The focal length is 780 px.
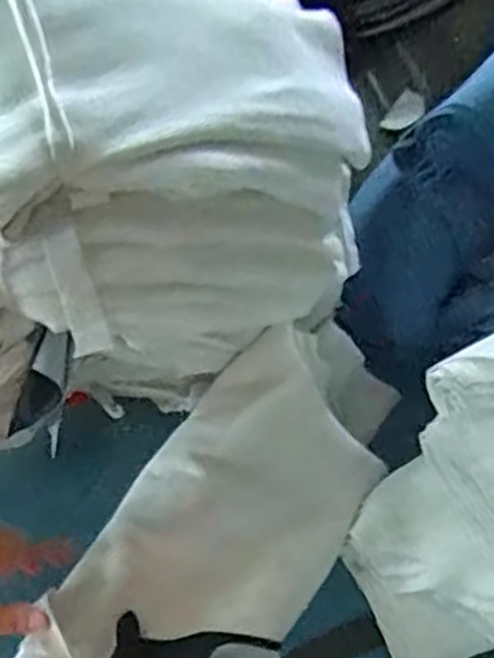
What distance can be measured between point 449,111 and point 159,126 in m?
0.266

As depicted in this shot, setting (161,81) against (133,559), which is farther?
(133,559)

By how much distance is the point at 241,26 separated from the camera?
57.9 centimetres

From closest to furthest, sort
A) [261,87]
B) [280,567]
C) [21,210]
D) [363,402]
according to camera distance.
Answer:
1. [21,210]
2. [261,87]
3. [280,567]
4. [363,402]

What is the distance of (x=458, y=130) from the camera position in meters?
0.669

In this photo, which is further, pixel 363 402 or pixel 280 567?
pixel 363 402

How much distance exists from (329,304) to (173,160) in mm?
198

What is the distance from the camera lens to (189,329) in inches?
21.51

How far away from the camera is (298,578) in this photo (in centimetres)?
61.0

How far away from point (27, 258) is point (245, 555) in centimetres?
28.7

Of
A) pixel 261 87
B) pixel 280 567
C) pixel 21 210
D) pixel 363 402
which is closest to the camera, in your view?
pixel 21 210

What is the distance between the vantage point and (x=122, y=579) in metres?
0.584

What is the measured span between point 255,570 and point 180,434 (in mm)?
126

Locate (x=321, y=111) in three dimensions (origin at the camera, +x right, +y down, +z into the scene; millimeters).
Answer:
(48, -143, 572)

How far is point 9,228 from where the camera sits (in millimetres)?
493

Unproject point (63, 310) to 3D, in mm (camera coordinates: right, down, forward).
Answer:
(-119, -12, 501)

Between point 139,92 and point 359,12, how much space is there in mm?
407

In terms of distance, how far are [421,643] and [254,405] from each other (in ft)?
0.767

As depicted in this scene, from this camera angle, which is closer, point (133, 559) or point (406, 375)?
point (133, 559)

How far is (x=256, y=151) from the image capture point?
527 millimetres

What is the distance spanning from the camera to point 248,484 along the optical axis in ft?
2.028

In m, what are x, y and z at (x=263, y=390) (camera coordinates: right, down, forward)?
(0.012, 0.050, 0.621)

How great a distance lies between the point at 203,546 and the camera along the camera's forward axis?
60.4 cm
